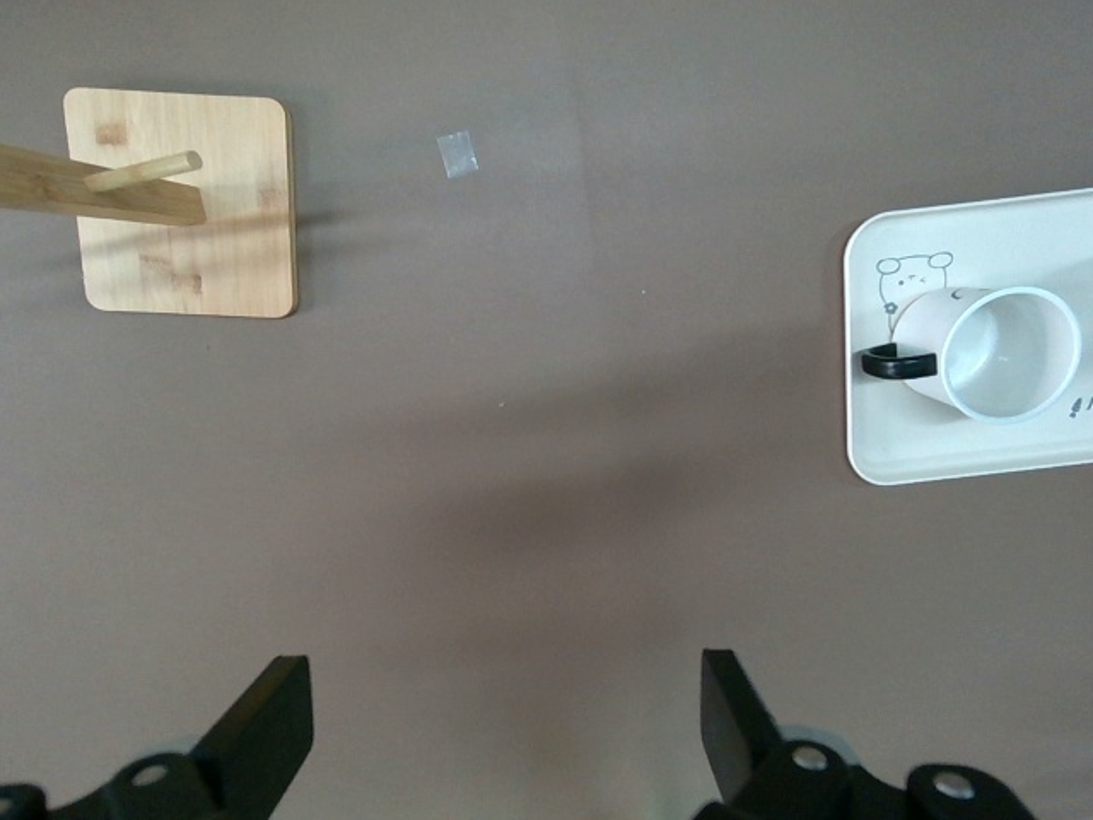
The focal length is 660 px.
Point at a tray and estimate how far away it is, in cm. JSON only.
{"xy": [1022, 240], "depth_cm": 51.1}
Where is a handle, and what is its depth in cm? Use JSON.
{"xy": [882, 359], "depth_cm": 47.2}
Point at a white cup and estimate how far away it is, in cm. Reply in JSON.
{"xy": [996, 354], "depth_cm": 52.1}
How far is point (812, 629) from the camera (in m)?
0.585
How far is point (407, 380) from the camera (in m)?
0.534
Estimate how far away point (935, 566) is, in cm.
57.2
